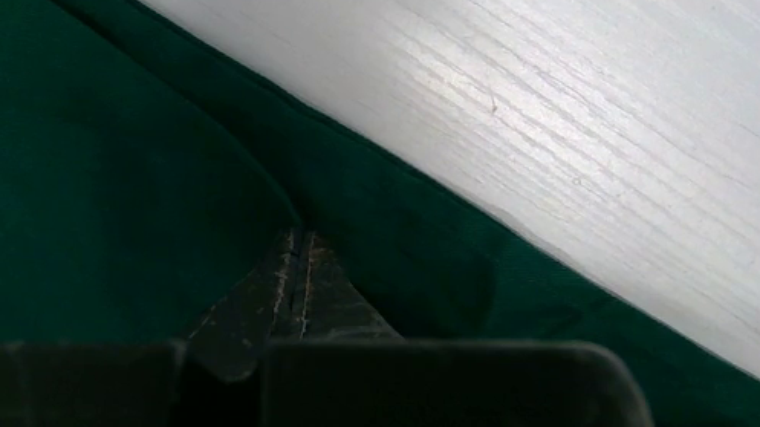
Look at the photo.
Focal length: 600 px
required lateral move for the green cloth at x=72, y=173: left
end effector to the green cloth axial: 2 centimeters
